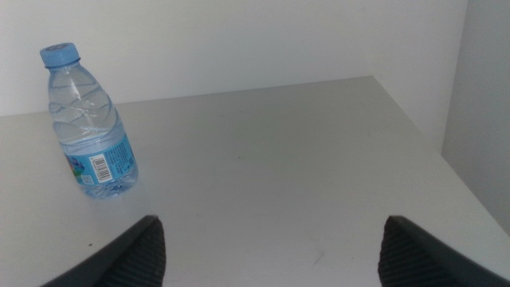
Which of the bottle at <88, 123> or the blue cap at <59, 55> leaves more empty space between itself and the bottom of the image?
the blue cap
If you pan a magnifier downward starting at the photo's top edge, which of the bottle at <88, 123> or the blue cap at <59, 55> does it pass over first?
the blue cap
